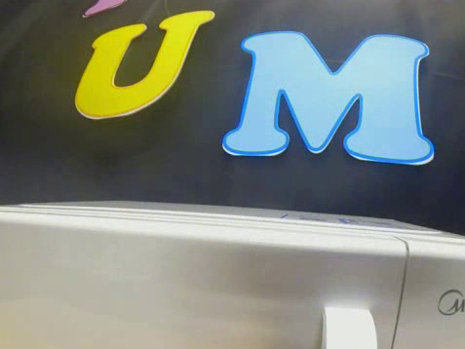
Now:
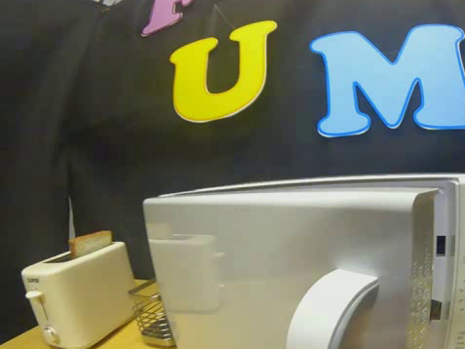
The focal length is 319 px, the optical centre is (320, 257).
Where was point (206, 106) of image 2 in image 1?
[104, 101]
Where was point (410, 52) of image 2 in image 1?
[358, 63]
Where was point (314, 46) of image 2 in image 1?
[246, 44]
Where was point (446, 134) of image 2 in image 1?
[381, 167]
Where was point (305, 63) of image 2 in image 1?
[231, 63]
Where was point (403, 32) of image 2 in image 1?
[356, 40]
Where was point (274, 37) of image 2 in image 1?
[205, 29]
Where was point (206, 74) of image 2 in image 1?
[119, 63]
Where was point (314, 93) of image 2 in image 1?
[230, 98]
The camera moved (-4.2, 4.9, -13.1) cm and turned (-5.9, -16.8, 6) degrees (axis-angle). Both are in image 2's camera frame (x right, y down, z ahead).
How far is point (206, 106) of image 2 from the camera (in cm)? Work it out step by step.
In image 1: (104, 101)
Lens distortion: too large to triangulate
Estimated depth ≈ 66.1 cm
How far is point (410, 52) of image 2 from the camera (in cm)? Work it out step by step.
In image 1: (358, 63)
Lens distortion: too large to triangulate
Estimated depth ≈ 51.2 cm
